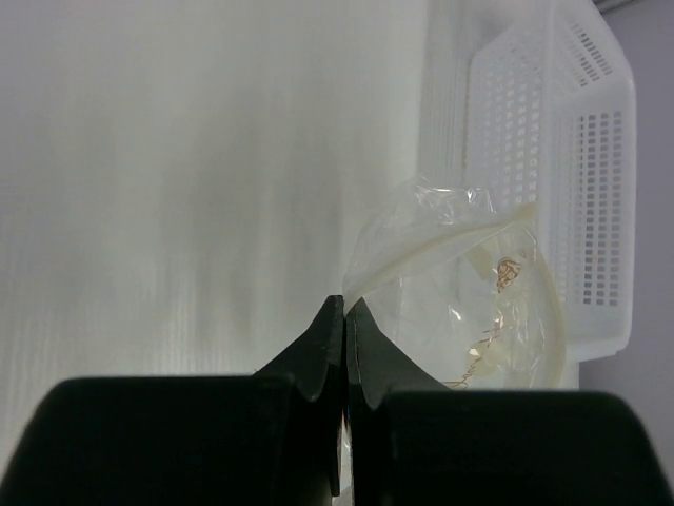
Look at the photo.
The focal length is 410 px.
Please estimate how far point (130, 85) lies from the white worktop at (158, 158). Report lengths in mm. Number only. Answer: 40
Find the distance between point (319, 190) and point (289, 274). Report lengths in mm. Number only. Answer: 68
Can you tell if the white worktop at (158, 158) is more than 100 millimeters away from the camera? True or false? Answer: true
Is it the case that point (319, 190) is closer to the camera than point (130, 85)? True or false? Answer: false
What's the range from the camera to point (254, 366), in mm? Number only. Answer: 271
